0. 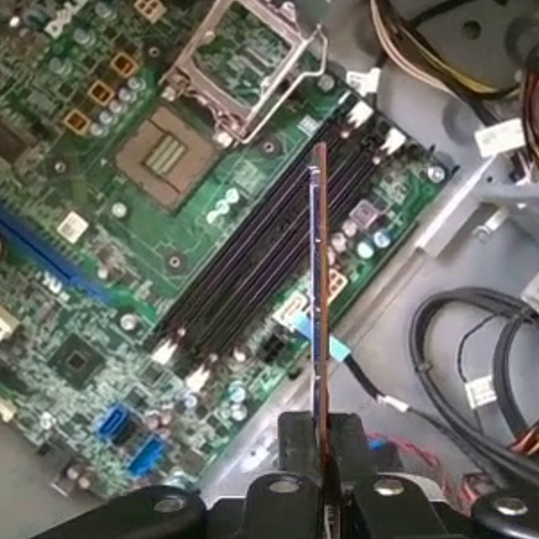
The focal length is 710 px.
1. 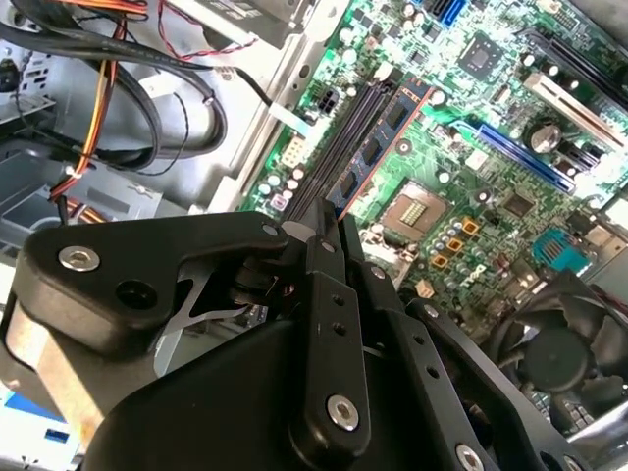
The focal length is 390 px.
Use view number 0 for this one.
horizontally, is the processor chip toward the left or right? Left
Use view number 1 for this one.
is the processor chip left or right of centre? Right
